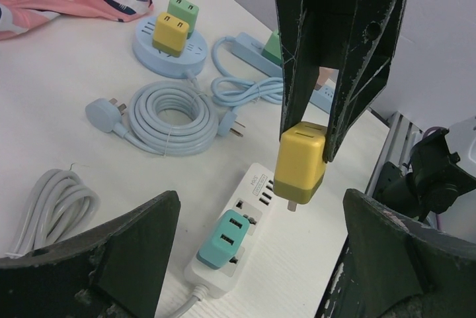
Query: To line the white power strip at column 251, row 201 up vertically with the yellow plug at column 172, row 28 in the picture, must the white power strip slide to the right?
(A) yes
(B) no
Result: B
Query: After swapping the yellow plug at column 172, row 28 with the white power strip, is the white power strip on the left or right side of the yellow plug at column 172, row 28, as seen by the camera?
(A) right
(B) left
Result: B
Query: After rotating the image 180 degrees, would the white power strip be shown lower than the yellow plug at column 172, row 28?
(A) yes
(B) no
Result: B
Query: In a depth map coloured red for near and blue for far, would the yellow plug at column 172, row 28 be bluer than the teal plug at column 218, row 250?
(A) yes
(B) no
Result: A
